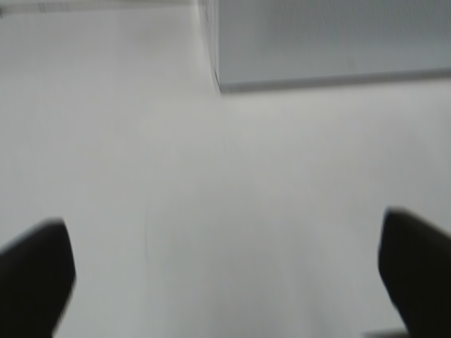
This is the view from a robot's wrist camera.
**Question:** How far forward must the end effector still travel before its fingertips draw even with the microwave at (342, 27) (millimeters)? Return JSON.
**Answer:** {"value_mm": 413}

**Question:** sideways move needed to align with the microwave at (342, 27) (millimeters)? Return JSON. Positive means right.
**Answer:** {"right_mm": 148}

